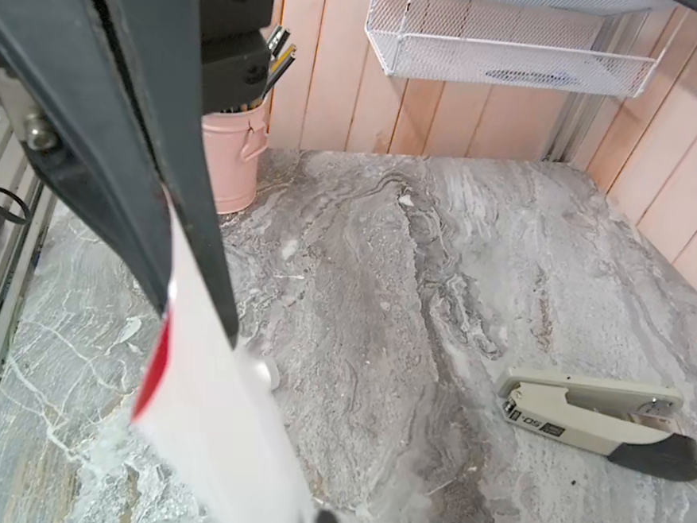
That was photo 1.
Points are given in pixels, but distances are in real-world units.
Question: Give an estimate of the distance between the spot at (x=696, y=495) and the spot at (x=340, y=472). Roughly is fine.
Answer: About 28 cm

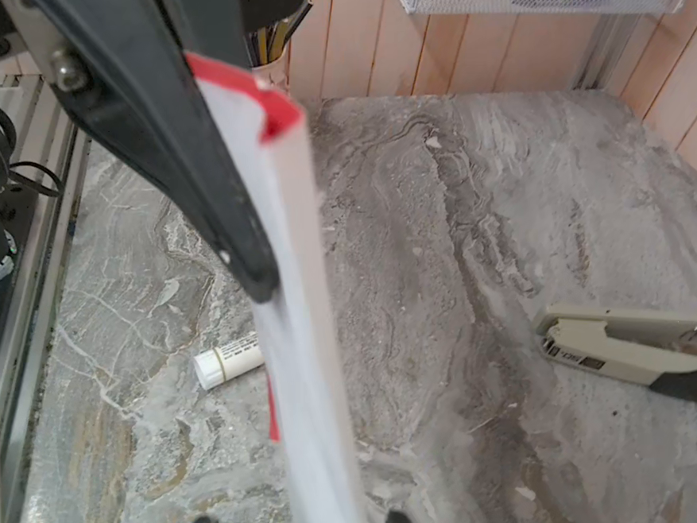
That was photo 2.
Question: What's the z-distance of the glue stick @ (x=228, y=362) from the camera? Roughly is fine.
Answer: About 39 cm

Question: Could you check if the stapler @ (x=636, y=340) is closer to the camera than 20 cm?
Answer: No

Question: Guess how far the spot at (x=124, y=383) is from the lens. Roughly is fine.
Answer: About 39 cm

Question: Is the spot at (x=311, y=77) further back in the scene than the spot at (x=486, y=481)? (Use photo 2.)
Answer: Yes

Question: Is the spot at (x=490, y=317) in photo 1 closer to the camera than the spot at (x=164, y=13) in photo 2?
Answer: No

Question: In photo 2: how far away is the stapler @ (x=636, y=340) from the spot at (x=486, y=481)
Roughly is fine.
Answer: About 18 cm

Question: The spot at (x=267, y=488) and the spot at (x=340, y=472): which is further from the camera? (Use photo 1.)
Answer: The spot at (x=340, y=472)

